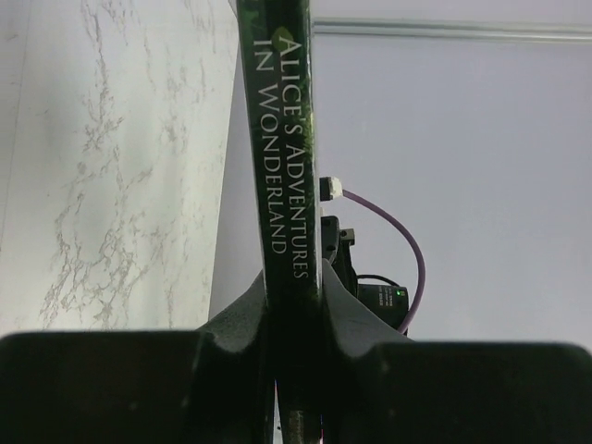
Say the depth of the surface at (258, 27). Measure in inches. It's roughly 2.5 in from the lens.
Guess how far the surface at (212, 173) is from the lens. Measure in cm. Close to 74.4 cm.
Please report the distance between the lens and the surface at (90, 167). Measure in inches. Its depth is about 15.5 in.
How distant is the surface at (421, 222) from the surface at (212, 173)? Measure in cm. Somewhere around 46.2 cm.
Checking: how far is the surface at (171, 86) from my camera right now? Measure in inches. The camera is 21.7 in from the surface at (171, 86).
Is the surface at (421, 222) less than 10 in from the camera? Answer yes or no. No
